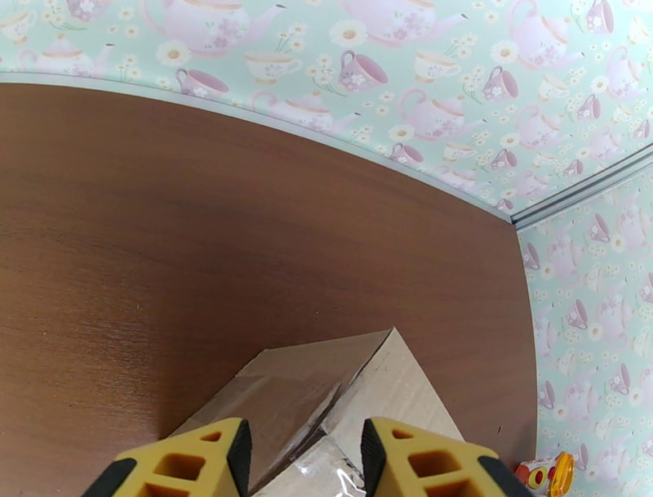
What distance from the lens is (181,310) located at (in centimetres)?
27.3

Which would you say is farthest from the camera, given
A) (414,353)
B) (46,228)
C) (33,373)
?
(414,353)

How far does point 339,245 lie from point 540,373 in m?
0.604

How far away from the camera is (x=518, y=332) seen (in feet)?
1.799

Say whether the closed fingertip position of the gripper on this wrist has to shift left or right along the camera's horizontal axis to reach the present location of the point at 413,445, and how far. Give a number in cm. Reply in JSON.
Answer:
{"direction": "right", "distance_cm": 2.2}

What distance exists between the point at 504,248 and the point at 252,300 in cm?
52.4

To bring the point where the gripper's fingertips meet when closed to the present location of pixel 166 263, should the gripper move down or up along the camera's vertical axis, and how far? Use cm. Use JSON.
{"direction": "up", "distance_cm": 4.3}

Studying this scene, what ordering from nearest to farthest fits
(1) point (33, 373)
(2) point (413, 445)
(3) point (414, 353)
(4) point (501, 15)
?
(2) point (413, 445), (1) point (33, 373), (4) point (501, 15), (3) point (414, 353)

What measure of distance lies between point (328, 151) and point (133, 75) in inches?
10.29

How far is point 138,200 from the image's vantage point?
0.917 ft

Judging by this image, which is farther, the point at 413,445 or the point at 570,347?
the point at 570,347

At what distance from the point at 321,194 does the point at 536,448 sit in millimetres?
734

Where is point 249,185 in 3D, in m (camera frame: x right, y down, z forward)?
(-0.061, -0.073, 0.344)

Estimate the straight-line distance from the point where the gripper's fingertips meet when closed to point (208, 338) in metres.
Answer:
0.208

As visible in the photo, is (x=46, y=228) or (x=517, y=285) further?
(x=517, y=285)

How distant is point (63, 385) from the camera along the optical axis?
0.201 metres

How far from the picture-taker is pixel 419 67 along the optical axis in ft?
1.117

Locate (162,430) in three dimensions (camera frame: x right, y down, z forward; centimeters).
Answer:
(-11.8, 13.8, 23.2)

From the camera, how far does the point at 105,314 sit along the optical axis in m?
0.239

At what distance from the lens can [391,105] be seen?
0.405m

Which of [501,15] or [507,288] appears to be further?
[507,288]

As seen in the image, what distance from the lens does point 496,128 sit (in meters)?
0.432

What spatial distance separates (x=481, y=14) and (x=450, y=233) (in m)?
0.334

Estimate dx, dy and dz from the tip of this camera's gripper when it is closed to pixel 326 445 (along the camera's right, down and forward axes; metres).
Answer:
(0.005, 0.027, 0.033)

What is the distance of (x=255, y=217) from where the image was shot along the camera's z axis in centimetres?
33.7

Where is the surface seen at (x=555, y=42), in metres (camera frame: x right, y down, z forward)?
(0.298, -0.259, 0.258)

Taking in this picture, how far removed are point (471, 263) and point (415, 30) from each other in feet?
1.202
